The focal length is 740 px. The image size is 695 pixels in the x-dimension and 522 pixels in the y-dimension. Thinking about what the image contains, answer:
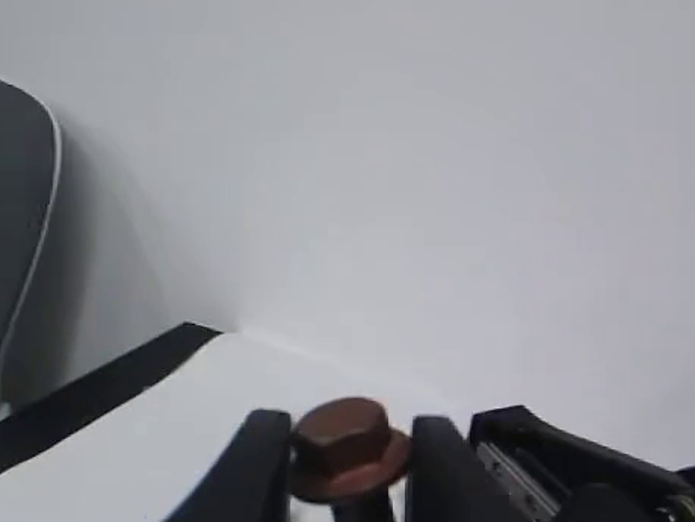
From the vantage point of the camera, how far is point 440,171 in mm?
696

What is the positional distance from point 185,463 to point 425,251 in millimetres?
296

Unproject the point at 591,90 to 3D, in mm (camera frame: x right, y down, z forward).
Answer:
(201, -140, 620)

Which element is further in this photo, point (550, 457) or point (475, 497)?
point (550, 457)

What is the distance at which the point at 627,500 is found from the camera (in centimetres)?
16.4

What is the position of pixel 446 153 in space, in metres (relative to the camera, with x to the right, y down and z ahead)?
(0.091, -0.099, 0.688)

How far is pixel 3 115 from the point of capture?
852 millimetres

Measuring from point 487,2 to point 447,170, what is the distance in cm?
14.8

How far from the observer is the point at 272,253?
807mm

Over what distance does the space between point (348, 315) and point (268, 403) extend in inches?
5.06

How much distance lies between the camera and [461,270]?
71.6 cm

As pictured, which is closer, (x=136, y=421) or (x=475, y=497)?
(x=475, y=497)

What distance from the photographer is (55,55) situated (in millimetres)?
848

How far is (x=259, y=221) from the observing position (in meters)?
0.802

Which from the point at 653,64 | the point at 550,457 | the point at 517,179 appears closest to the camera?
the point at 550,457

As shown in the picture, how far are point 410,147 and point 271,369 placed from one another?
27.5 centimetres

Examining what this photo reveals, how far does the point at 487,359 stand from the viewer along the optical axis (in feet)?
2.399

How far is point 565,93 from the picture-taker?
629 mm

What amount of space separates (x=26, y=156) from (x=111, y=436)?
35.6 cm

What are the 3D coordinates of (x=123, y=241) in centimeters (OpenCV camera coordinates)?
(-27.1, -2.4, 89.9)

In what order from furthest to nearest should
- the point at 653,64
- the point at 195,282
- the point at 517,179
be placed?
the point at 195,282, the point at 517,179, the point at 653,64

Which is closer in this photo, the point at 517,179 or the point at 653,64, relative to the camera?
the point at 653,64

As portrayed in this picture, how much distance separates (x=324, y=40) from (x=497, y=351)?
341 mm
